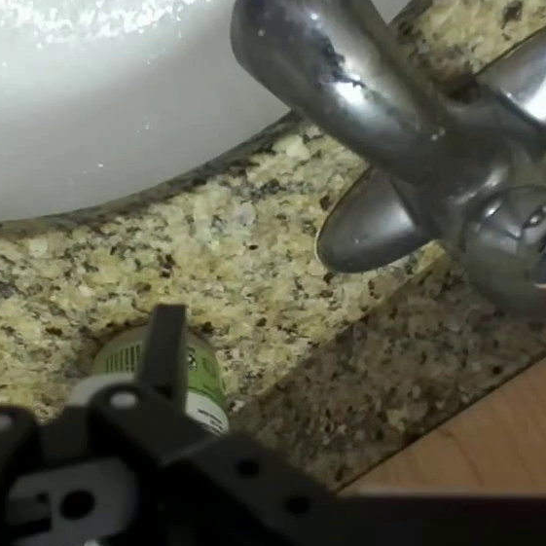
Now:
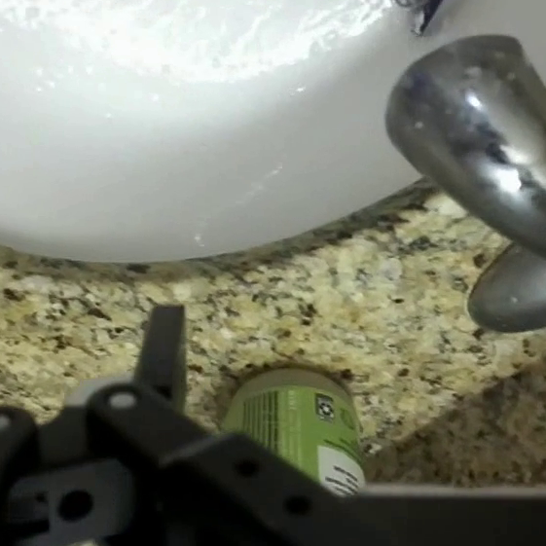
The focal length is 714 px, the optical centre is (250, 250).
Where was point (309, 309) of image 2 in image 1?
[168, 260]
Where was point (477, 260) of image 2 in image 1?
[323, 202]
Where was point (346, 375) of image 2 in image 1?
[207, 328]
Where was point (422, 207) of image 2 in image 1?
[271, 150]
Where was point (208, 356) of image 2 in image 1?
[68, 317]
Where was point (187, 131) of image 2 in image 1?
[38, 98]
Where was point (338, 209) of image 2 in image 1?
[192, 160]
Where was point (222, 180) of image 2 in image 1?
[76, 143]
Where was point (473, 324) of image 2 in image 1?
[323, 268]
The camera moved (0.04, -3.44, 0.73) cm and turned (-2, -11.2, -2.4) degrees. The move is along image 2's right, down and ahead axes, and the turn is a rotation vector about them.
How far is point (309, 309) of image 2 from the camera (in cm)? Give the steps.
Same point in image 1: (168, 260)
Lens distortion: small
With the camera's turn undone = (168, 260) rotated by (2, 11.2, 2.4) degrees = (308, 235)
Disparity in y = 235 − 309 = -74 px
Pixels from centre = 235 − 250 = -15 px
Depth = (focal length × move down − pixels from centre × move ahead) / disparity = (714 × (-3.44) − (-15) × 0.73) / (-74) = (-2456.16 − (-10.95)) / (-74) = -2445.21 / (-74) = 33.0 cm
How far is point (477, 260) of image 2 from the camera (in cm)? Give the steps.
Same point in image 1: (323, 202)
Lens distortion: small
With the camera's turn undone = (323, 202) rotated by (2, 11.2, 2.4) degrees = (472, 181)
Disparity in y = 181 − 260 = -79 px
Pixels from centre = 181 − 250 = -69 px
Depth = (focal length × move down − pixels from centre × move ahead) / disparity = (714 × (-3.44) − (-69) × 0.73) / (-79) = (-2456.16 − (-50.37)) / (-79) = -2405.79 / (-79) = 30.5 cm
